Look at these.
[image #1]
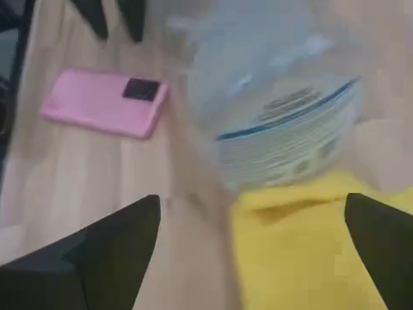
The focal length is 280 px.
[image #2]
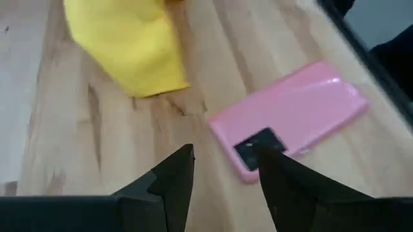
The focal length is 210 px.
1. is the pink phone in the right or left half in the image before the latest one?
Left
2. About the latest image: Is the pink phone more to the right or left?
Right
